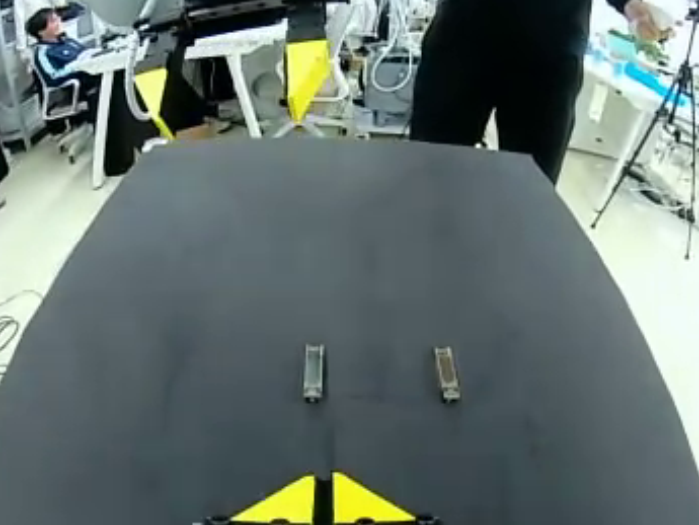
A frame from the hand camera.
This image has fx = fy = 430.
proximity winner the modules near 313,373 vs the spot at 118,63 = the modules near 313,373
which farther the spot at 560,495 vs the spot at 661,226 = the spot at 661,226
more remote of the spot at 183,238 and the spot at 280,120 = the spot at 280,120
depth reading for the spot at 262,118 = 233.3 centimeters
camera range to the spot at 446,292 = 41.8 centimeters
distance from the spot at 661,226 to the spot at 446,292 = 257.8 centimeters
